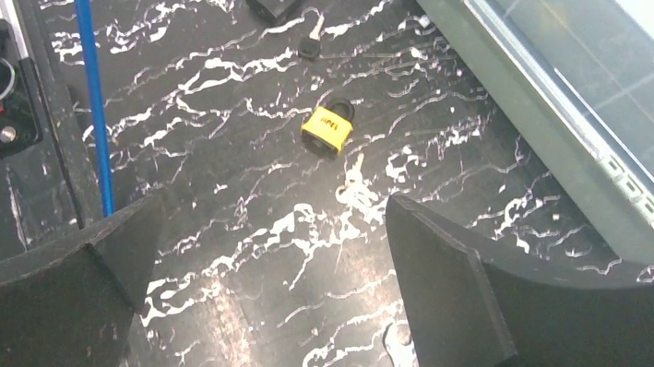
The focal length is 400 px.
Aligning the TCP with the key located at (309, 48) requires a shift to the right.
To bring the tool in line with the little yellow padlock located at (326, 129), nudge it right.
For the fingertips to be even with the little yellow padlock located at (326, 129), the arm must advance 8.5in.
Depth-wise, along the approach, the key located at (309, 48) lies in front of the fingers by 13.1in.
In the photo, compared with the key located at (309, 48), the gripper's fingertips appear lower.
